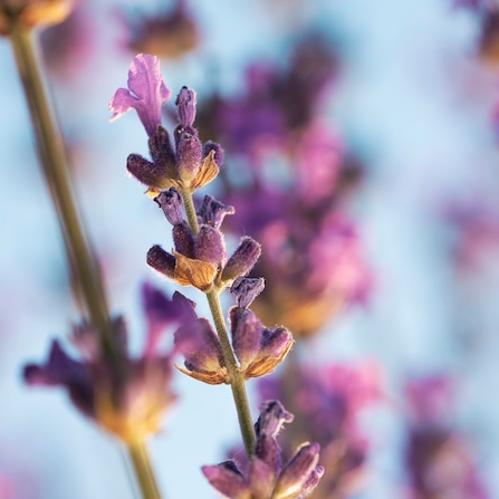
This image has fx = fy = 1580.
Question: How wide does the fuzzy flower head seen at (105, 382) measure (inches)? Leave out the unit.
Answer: 0.7

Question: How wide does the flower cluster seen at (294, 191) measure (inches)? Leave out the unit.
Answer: 0.9

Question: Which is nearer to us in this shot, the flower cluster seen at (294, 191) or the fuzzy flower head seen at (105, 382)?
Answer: fuzzy flower head

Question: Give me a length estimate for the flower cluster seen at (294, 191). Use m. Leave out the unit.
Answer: 0.048

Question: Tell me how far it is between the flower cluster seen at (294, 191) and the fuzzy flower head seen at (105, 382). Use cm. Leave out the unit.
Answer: 10.2

